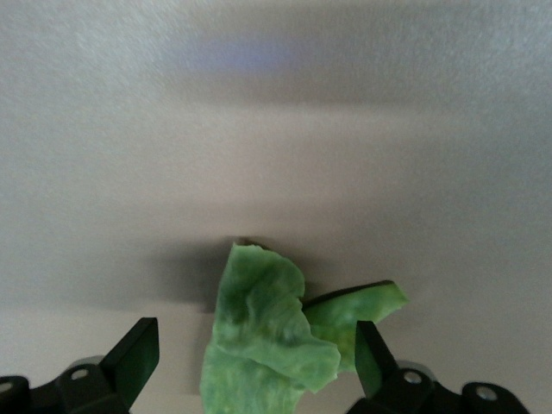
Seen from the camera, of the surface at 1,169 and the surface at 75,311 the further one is the surface at 75,311.
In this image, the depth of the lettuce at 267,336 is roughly 15.3 cm.
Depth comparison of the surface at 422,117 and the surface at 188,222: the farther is the surface at 188,222.
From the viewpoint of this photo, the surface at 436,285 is 16.7 cm away.
